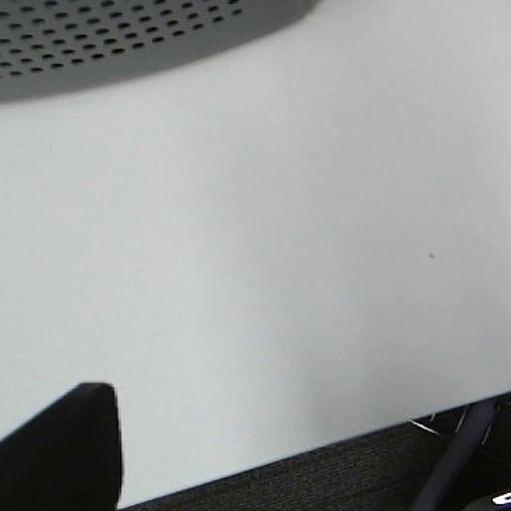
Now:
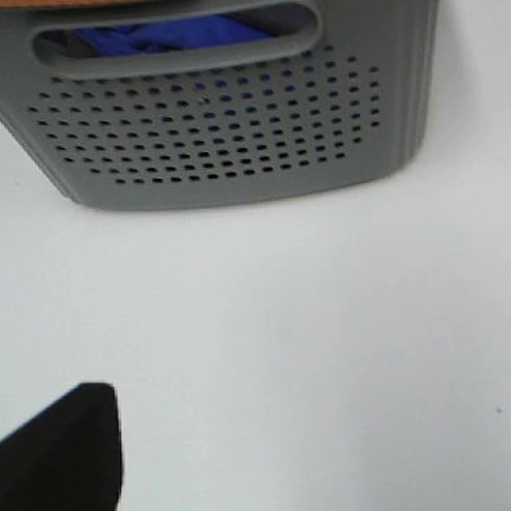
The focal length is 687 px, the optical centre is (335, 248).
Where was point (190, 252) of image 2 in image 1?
[97, 140]
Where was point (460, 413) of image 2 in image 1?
[399, 268]
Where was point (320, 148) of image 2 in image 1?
[212, 9]
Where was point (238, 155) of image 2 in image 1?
[121, 32]
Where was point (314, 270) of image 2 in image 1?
[234, 141]
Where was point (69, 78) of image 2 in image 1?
out of view
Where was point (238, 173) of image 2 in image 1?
[127, 50]
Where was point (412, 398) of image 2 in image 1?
[352, 260]
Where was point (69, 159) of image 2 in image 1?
out of view
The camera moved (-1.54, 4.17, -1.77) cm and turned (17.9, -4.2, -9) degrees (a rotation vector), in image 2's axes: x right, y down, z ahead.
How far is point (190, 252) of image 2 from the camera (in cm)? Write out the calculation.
Match in image 1: (97, 140)
Lens distortion: small
With the camera's turn undone = (97, 140) rotated by (-17.9, 4.2, 9) degrees = (156, 324)
Parallax in y = 324 - 252 = 72 px
Pixels from centre = 324 - 248 = 76 px
Depth = (focal length * move down - pixels from centre * move ahead) / parallax = (687 * 4.17 - 76 * (-1.77)) / 72 = (2864.79 - (-134.52)) / 72 = 2999.31 / 72 = 41.7 cm
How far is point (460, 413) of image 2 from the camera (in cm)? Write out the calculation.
Match in image 1: (399, 268)
Lens distortion: small
With the camera's turn undone = (399, 268) rotated by (-17.9, 4.2, 9) degrees = (434, 508)
Parallax in y = 508 - 413 = 95 px
Pixels from centre = 508 - 248 = 260 px
Depth = (focal length * move down - pixels from centre * move ahead) / parallax = (687 * 4.17 - 260 * (-1.77)) / 95 = (2864.79 - (-460.2)) / 95 = 3324.99 / 95 = 35.0 cm
